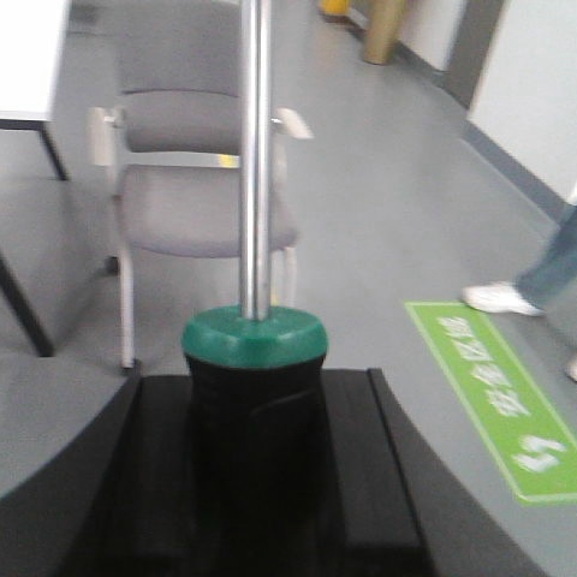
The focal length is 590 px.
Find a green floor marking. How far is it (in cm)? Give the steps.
Pixel: (509, 404)
Edges: (425, 301), (571, 502)
Span in the image = √((571 − 425)² + (502 − 301)²) = 248 px
Real span ≈ 76.3 cm
Depth = focal length × real span ÷ span in the image = 590 × 76.3 ÷ 248 = 181.5 cm
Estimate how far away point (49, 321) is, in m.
1.738
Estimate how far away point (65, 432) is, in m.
1.423
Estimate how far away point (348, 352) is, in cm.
180.3
